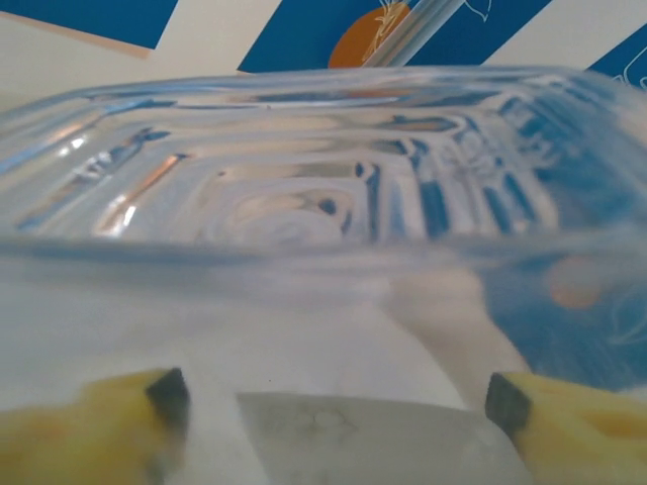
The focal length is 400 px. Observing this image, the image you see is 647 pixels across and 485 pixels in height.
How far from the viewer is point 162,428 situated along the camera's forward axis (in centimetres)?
8.8

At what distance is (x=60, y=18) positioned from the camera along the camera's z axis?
1.232 feet

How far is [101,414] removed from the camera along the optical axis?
70mm

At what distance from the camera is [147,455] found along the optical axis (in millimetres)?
81

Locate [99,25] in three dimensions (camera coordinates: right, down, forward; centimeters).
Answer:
(-22.9, -22.0, 40.1)

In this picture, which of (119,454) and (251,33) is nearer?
(119,454)

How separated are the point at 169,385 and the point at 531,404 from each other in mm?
77

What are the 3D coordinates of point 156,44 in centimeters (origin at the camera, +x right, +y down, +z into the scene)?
(-19.4, -22.7, 45.4)

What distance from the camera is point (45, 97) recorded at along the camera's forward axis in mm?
437

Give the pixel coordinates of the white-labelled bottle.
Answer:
[304, 172]

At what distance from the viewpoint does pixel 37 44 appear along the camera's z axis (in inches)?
15.20

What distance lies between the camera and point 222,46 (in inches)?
20.01

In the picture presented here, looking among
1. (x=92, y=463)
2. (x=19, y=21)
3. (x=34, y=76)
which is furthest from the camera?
(x=34, y=76)

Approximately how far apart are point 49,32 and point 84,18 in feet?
0.117

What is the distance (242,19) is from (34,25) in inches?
8.63

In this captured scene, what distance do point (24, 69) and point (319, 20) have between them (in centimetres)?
36.5

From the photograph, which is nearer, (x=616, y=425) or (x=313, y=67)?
(x=616, y=425)

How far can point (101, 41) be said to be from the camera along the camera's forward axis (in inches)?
16.41
